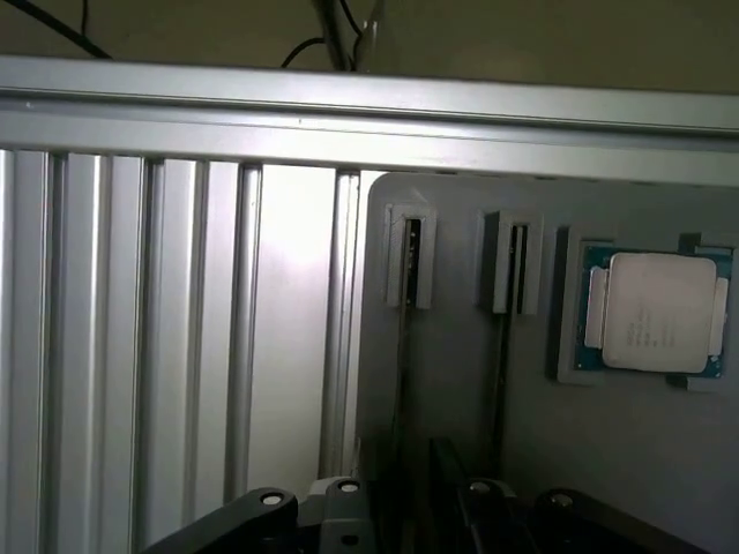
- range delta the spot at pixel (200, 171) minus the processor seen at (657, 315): 27 millimetres.
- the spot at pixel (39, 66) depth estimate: 183 millimetres.
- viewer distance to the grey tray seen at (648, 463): 176 millimetres.
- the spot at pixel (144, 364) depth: 193 millimetres.
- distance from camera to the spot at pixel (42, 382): 191 millimetres.
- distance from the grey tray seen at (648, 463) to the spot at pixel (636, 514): 21 millimetres.
